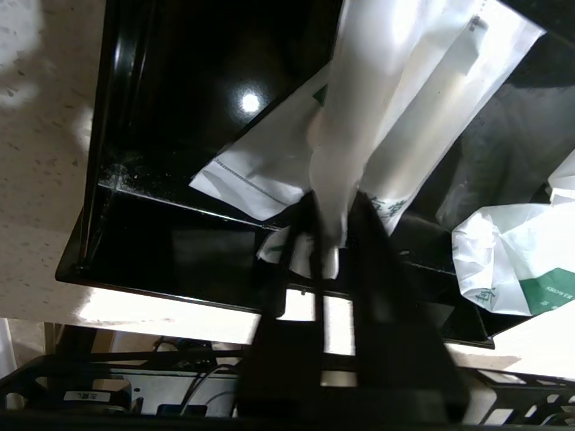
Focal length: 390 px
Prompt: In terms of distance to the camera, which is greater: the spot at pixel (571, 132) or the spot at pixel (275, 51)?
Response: When the spot at pixel (571, 132) and the spot at pixel (275, 51) are compared by camera distance, the farther is the spot at pixel (571, 132).

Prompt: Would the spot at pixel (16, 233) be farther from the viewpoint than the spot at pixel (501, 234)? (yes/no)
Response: Yes.

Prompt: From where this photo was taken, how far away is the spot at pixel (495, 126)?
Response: From the viewpoint of this photo, the spot at pixel (495, 126) is 155 mm away.

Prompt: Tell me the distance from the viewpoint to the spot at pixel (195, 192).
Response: Looking through the camera, the spot at pixel (195, 192) is about 169 mm away.

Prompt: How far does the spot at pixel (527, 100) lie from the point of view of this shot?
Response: The spot at pixel (527, 100) has a depth from the camera of 147 mm.

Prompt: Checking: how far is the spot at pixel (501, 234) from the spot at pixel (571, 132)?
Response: From the spot at pixel (501, 234) to the spot at pixel (571, 132) it is 52 mm.

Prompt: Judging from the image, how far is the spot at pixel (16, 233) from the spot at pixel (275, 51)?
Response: Taking depth into account, the spot at pixel (16, 233) and the spot at pixel (275, 51) are 159 mm apart.

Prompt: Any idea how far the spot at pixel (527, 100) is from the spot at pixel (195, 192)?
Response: The vector from the spot at pixel (527, 100) to the spot at pixel (195, 192) has a length of 138 mm.

